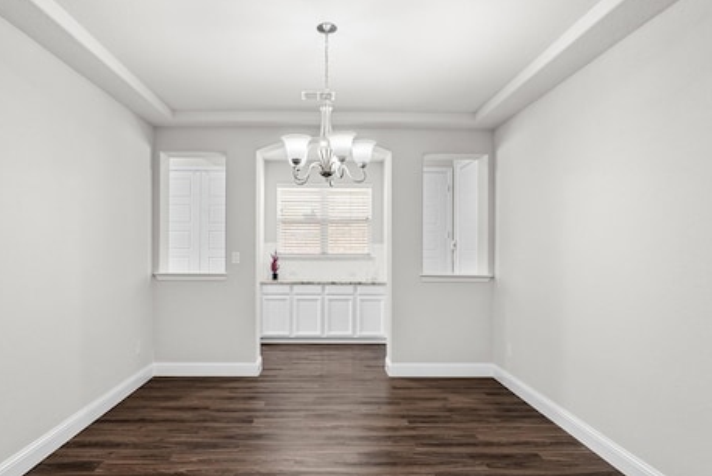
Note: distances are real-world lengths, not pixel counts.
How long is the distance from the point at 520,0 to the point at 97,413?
3863 mm

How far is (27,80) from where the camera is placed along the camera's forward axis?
2.92 m

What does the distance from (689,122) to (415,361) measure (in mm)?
3378

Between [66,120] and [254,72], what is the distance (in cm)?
132

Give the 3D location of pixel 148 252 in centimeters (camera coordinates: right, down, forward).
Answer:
(-197, 14, 498)

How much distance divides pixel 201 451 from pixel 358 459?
975 millimetres

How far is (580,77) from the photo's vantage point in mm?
3624

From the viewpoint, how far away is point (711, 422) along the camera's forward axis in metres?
2.42

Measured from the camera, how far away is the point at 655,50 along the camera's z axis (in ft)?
9.38

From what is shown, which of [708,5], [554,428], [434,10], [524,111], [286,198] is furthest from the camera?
[286,198]

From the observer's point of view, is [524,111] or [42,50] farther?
[524,111]

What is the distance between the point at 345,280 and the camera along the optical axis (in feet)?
24.3

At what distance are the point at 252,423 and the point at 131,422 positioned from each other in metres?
0.88

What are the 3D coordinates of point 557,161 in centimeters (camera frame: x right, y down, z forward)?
(145, -55, 396)

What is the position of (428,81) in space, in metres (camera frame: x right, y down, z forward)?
(0.55, -1.19, 4.15)

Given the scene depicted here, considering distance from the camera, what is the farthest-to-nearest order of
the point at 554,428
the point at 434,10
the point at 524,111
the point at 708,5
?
the point at 524,111 > the point at 554,428 > the point at 434,10 > the point at 708,5

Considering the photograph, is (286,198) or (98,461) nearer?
(98,461)

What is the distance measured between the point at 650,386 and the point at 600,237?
925 mm

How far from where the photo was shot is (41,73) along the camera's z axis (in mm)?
3067

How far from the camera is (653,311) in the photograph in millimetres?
2826

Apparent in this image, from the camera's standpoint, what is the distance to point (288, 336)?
6956 millimetres

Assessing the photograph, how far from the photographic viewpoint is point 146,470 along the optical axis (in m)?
2.96
